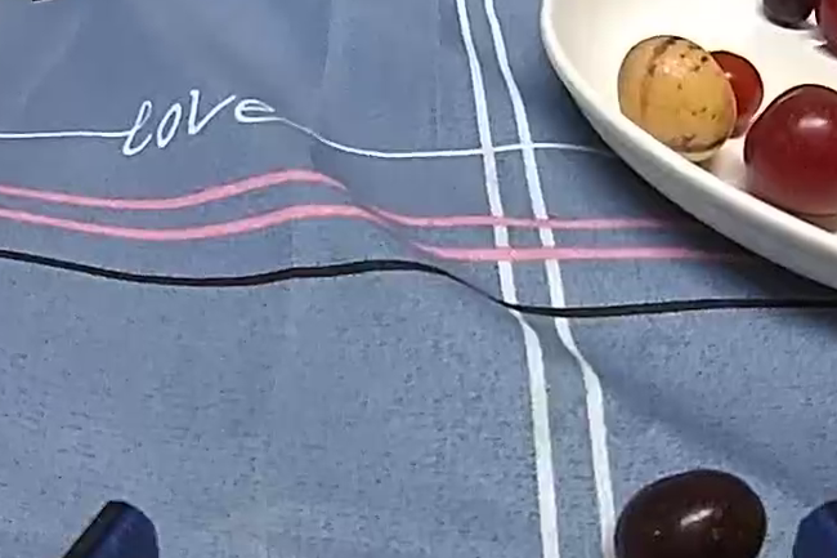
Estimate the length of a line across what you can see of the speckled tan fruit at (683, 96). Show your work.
Real size ~ 4.0 cm
Endpoints: (623, 58), (735, 128)
Size in pixels = sqrt((735 - 623)**2 + (128 - 58)**2) = 132 px
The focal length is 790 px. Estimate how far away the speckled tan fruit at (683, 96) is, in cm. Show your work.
Distance = focal length * real size / size in pixels = 790 * 4.0 / 132 = 23.9 cm
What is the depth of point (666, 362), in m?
0.204
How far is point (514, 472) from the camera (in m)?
0.177
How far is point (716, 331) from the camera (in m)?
0.208
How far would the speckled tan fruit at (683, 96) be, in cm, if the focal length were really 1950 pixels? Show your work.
Distance = focal length * real size / size in pixels = 1950 * 4.0 / 132 = 59.1 cm
